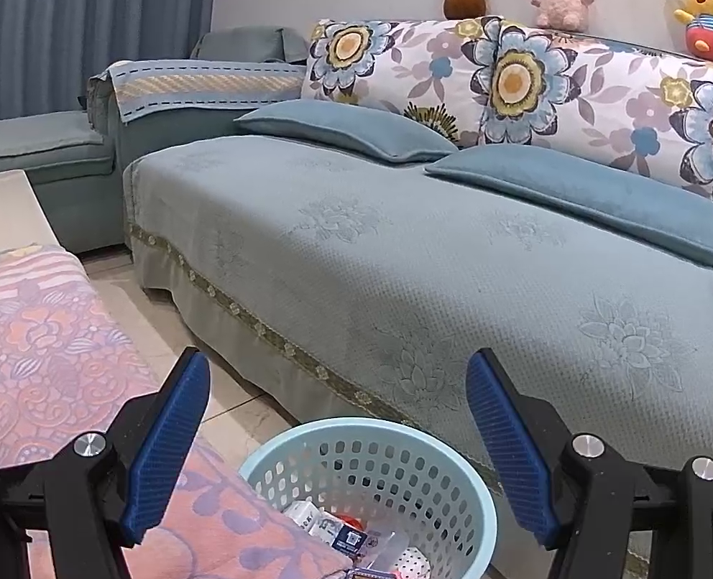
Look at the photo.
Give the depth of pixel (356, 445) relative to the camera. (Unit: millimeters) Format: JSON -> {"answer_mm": 536}
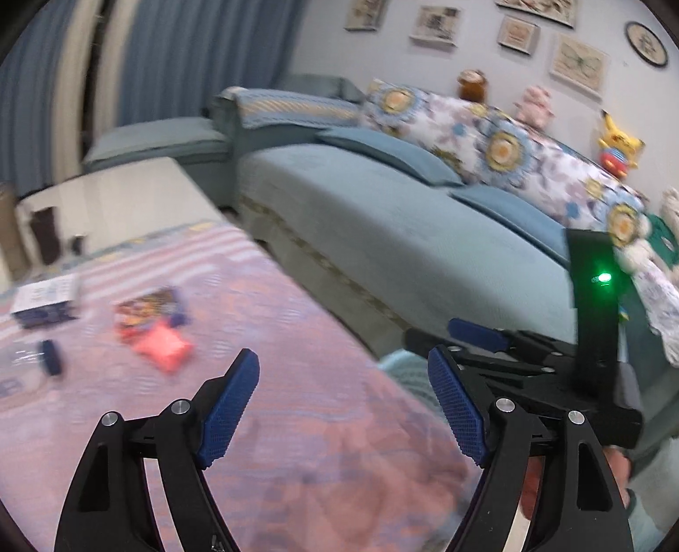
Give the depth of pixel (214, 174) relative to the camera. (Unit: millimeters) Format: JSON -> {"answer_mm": 1157}
